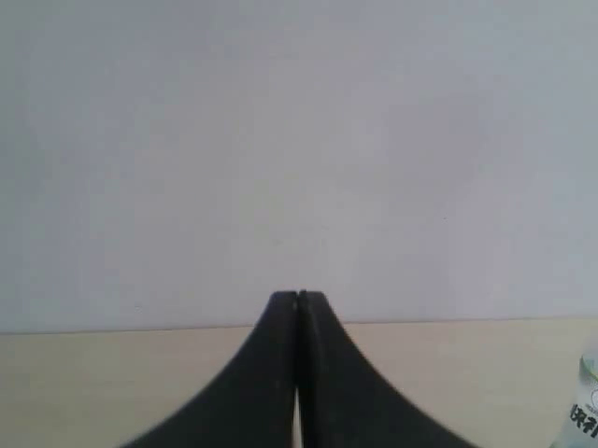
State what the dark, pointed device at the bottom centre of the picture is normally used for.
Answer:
It appears to be a gripper, which is normally used for grasping and picking up objects.
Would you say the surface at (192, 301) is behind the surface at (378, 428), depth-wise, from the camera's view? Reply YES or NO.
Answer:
YES.
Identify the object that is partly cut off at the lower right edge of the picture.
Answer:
It looks like part of a pale, translucent bottle or similar container with dark markings on it.
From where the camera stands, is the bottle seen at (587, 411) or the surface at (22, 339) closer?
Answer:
The bottle seen at (587, 411).
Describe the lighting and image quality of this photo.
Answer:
The photo is somewhat dim and soft, with muted colours and a slightly bluish cast on the plain wall.
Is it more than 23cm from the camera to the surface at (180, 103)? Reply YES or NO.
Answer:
YES.
